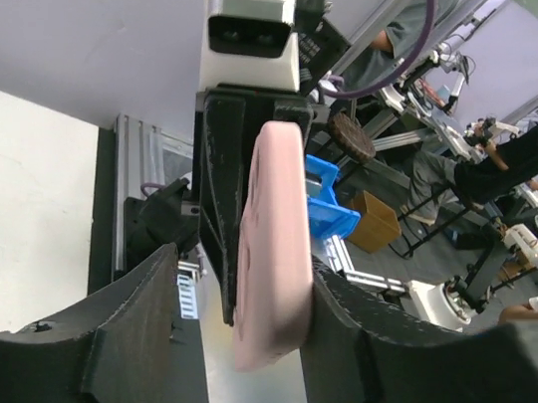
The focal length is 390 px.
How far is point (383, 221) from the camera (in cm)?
226.1
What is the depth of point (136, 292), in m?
0.096
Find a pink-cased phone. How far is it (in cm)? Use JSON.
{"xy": [273, 264], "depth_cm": 11.0}
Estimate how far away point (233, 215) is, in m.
0.222
